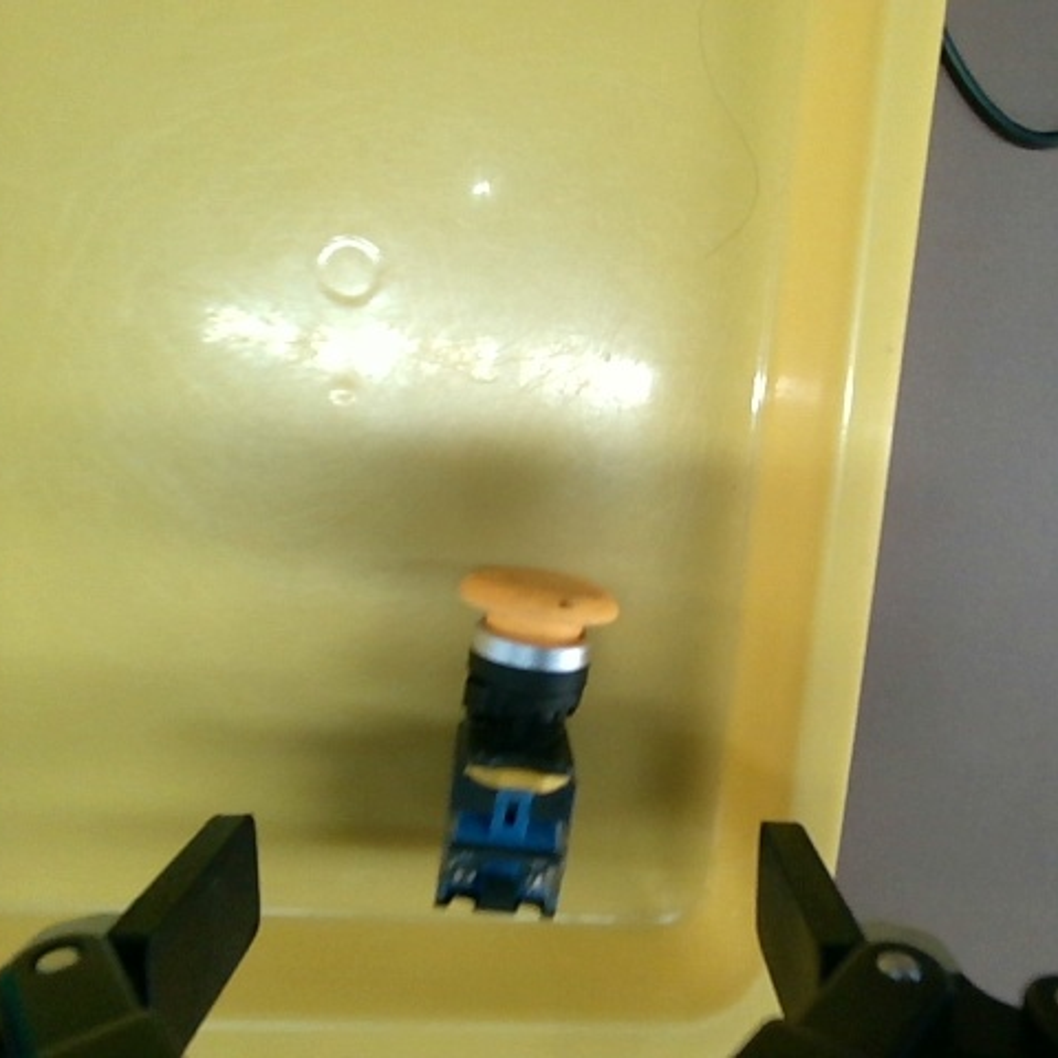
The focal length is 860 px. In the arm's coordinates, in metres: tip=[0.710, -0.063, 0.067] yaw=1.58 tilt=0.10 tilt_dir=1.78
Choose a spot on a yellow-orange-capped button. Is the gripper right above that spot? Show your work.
Yellow-orange-capped button: at (519, 741)
Going straight down, the gripper lands at: (510, 786)
Gap right in the image ≈ 0.002 m
Gap up in the image ≈ 0.009 m
Image right, in the arm's axes = (cos(yaw), sin(yaw)) = (cos(1.58), sin(1.58)) = (-0.009, 1.000)
Image up, in the arm's axes = (-sin(yaw), cos(yaw)) = (-1.000, -0.009)
Move = gap right × image right + gap up × image up = 0.002 × (-0.009, 1.000) + 0.009 × (-1.000, -0.009) = (-0.009, 0.002) m
Target = tip + move = (0.710, -0.063) + (-0.009, 0.002) = (0.701, -0.061) m
Distance to move = √((-0.009)² + 0.002²) = 0.009 m
Lined up (within 0.02 m)? 0.009 < 0.02, so yes
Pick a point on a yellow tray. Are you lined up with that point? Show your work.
Yellow tray: at (126, 552)
Going straight down, the gripper lands at: (510, 786)
Gap right in the image ≈ -0.094 m
Gap up in the image ≈ 0.052 m
Image right, in the arm's axes = (cos(yaw), sin(yaw)) = (cos(1.58), sin(1.58)) = (-0.009, 1.000)
Image up, in the arm's axes = (-sin(yaw), cos(yaw)) = (-1.000, -0.009)
Move = gap right × image right + gap up × image up = -0.094 × (-0.009, 1.000) + 0.052 × (-1.000, -0.009) = (-0.051, -0.094) m
Target = tip + move = (0.710, -0.063) + (-0.051, -0.094) = (0.659, -0.157) m
Distance to move = √((-0.051)² + (-0.094)²) = 0.107 m
Lined up (within 0.02 m)? 0.107 ≥ 0.02, so no
